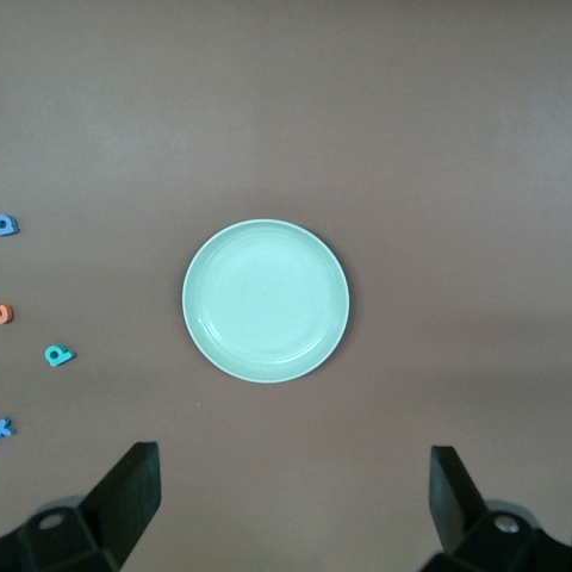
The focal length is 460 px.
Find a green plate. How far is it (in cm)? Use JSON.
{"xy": [266, 300], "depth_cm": 56.9}
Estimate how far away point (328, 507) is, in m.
0.616
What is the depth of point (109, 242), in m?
0.567
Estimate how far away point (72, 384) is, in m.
0.598
